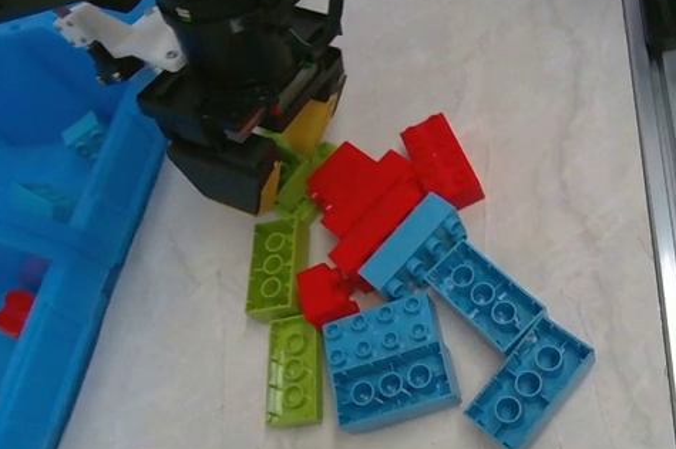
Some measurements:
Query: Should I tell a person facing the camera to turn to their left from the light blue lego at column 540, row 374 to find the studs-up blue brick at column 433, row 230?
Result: No
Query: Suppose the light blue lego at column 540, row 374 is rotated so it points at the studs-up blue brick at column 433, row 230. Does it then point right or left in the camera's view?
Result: Left
